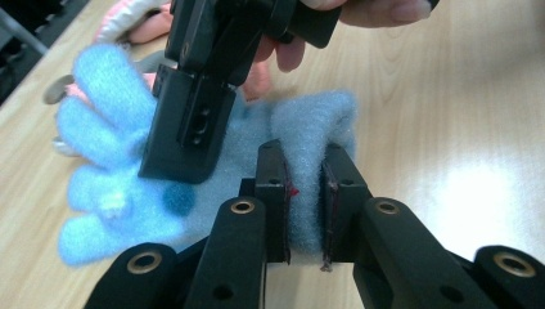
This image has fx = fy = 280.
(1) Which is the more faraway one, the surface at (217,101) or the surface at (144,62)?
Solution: The surface at (144,62)
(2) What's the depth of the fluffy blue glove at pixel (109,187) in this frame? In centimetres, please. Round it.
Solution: 11 cm
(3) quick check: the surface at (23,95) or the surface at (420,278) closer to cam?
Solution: The surface at (420,278)
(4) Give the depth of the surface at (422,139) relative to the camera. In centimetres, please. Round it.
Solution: 20 cm
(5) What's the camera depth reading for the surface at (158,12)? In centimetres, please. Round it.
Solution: 33 cm
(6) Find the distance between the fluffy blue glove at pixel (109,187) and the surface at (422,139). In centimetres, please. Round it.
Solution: 20 cm
